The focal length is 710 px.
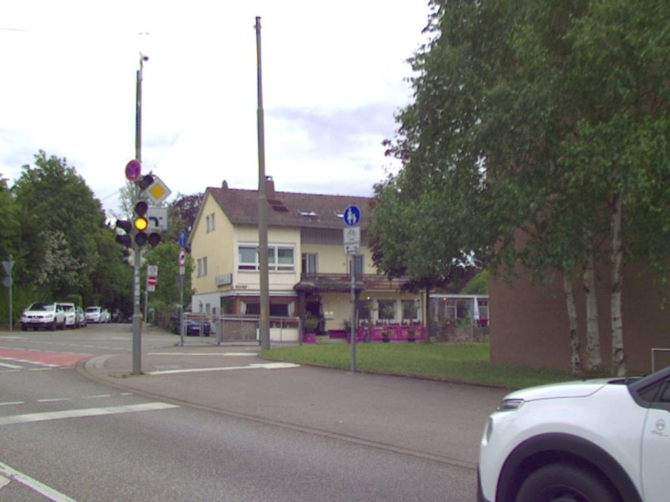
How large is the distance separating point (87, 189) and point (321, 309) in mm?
18371

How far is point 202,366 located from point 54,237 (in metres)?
36.3

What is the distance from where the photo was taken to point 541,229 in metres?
12.5

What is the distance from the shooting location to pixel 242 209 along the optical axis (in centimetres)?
4751

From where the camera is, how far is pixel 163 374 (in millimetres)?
13859

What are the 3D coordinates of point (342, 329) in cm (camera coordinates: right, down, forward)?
(48, 521, 4868)

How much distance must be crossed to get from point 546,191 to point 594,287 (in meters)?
4.38

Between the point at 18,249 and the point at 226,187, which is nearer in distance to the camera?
the point at 18,249

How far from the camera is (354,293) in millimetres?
47217

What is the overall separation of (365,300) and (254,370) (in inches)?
1384

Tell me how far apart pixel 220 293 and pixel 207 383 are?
114 feet

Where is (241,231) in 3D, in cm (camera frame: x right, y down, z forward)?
(-594, -117, 4476)

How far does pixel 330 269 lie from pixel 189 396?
3786 centimetres

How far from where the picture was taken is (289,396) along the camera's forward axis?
35.9ft

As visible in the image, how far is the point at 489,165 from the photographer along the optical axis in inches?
467

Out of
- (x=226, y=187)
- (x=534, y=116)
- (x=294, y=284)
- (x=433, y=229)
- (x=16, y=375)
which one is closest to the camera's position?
(x=534, y=116)

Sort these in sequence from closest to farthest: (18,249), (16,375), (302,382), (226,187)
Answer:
(302,382) → (16,375) → (18,249) → (226,187)

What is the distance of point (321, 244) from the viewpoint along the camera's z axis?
48649 millimetres

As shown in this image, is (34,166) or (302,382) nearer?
(302,382)

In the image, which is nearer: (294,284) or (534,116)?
(534,116)

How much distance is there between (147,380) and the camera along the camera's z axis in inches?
509

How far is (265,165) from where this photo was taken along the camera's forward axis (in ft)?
73.1

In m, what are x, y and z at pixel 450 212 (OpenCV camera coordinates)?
(1.84, -0.59, 11.55)
